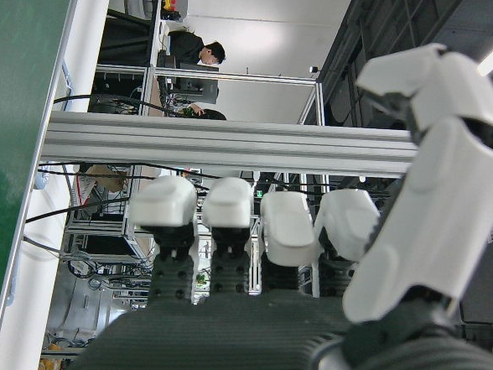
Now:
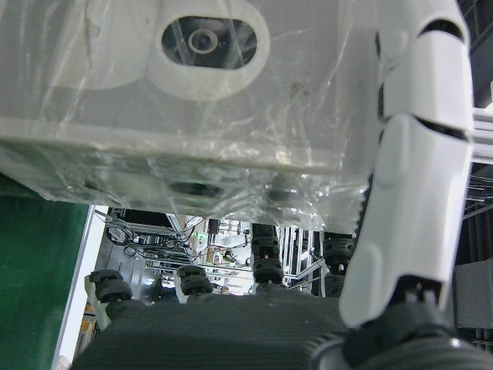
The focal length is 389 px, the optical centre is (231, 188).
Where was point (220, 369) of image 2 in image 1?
on the gripper
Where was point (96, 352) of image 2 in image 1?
on the gripper
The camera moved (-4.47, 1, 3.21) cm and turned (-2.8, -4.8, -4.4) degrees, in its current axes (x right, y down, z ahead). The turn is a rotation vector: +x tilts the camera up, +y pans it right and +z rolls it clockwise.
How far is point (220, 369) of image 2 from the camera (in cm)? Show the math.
In image 1: it moves with the camera, so can't triangulate
Depth ≈ 10.4 cm
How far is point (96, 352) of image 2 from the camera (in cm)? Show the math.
In image 1: it moves with the camera, so can't triangulate
Depth ≈ 10.9 cm
